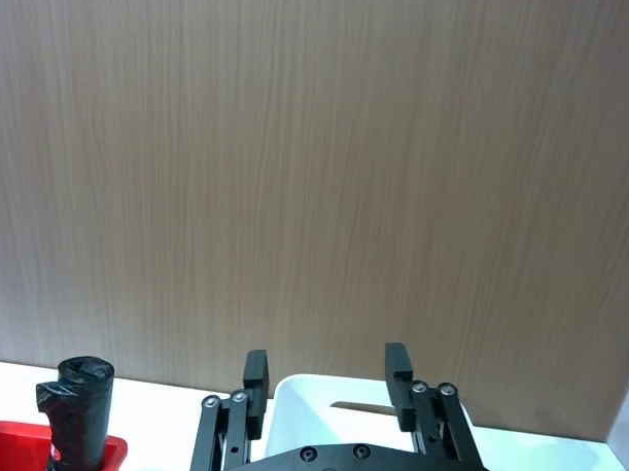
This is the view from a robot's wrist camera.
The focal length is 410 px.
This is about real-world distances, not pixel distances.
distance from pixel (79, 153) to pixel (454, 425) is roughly 492 mm
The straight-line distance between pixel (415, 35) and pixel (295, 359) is 405 mm.
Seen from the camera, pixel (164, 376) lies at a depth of 563 mm.
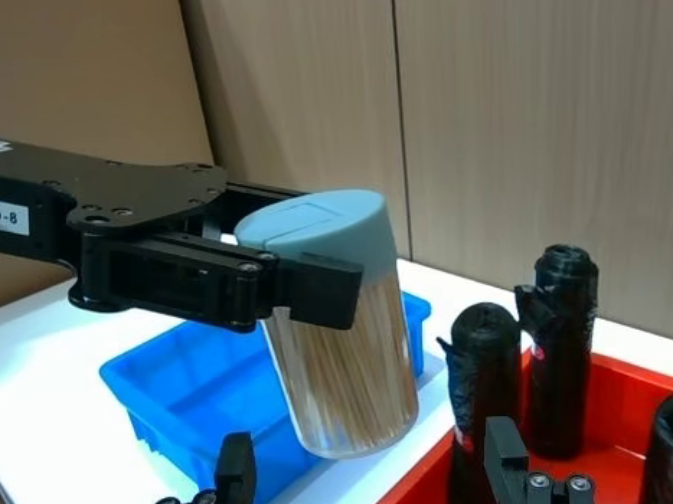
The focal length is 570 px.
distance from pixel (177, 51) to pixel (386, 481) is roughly 717 mm
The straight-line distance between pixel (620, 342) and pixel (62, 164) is 522 mm.
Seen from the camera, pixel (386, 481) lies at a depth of 420 mm.
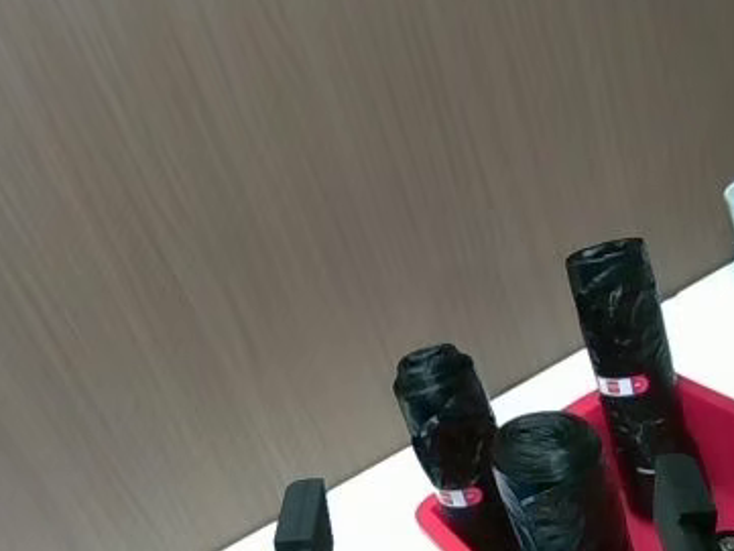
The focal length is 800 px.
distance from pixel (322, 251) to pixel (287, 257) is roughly 25 mm
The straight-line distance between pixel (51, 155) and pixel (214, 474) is 240 mm.
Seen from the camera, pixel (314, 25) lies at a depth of 531 mm.
